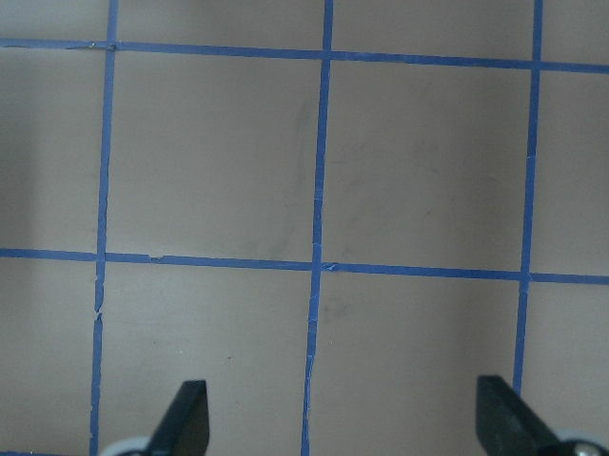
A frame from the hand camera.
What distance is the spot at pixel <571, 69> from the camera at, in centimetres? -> 49.4 cm.
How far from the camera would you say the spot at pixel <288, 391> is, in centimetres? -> 50.6 cm.
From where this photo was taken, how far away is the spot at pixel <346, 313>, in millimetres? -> 503 mm.
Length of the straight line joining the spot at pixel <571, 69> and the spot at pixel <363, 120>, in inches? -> 9.4 in.
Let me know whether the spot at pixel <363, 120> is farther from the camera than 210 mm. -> Yes.
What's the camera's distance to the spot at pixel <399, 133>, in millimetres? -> 497 mm.
